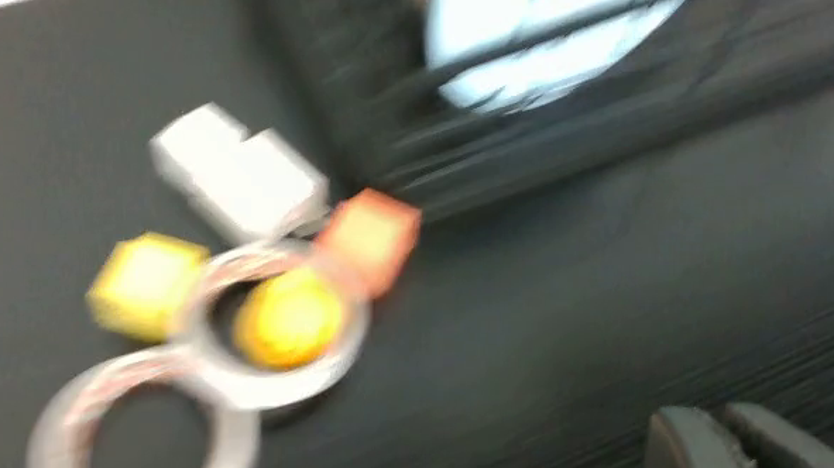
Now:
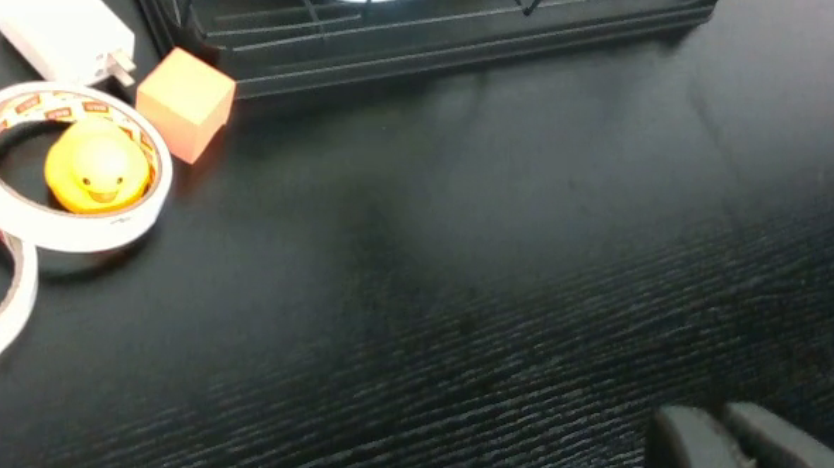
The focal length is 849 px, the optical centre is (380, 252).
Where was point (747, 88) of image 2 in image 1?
out of view
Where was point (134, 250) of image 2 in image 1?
[331, 391]
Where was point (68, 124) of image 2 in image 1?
[262, 281]
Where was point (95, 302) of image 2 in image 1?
[296, 448]
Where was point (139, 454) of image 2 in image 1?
out of view
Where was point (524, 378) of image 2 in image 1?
out of view
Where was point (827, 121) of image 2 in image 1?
out of view
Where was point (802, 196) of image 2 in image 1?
out of view
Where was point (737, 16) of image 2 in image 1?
out of view
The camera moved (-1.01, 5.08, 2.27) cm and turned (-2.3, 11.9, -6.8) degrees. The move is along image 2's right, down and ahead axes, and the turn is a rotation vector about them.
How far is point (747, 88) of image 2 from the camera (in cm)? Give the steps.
In image 1: out of view, so can't triangulate
Estimated depth ≈ 64.0 cm
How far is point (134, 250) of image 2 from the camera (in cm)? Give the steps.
In image 1: (331, 391)
Lens distortion: small
With the camera's turn undone = (331, 391) rotated by (2.3, -11.9, 6.8) degrees = (136, 343)
Parallax in y = 343 - 250 = 93 px
Pixels from centre = 343 - 252 = 91 px
Depth = (focal length * move down - pixels from centre * move ahead) / parallax = (849 * 5.08 - 91 * 2.27) / 93 = (4312.92 - 206.57) / 93 = 4106.35 / 93 = 44.2 cm
